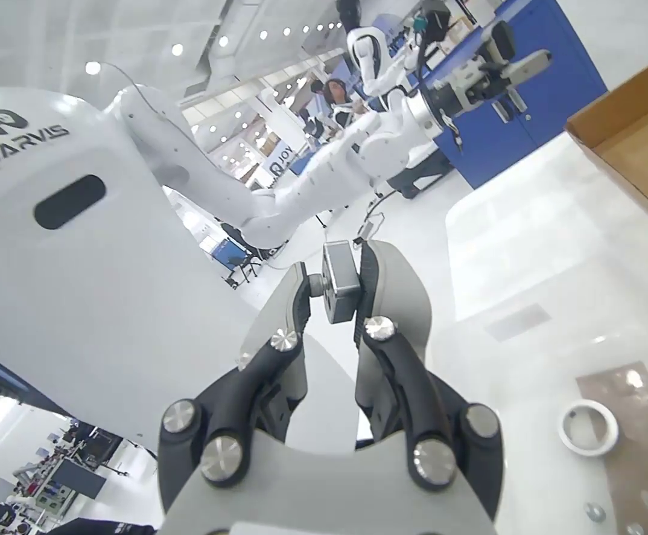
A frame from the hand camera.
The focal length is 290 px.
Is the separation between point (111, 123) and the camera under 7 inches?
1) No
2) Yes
1)

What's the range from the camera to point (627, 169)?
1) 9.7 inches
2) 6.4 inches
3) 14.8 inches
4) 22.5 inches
3)

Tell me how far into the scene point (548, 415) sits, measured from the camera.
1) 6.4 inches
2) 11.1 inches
2)

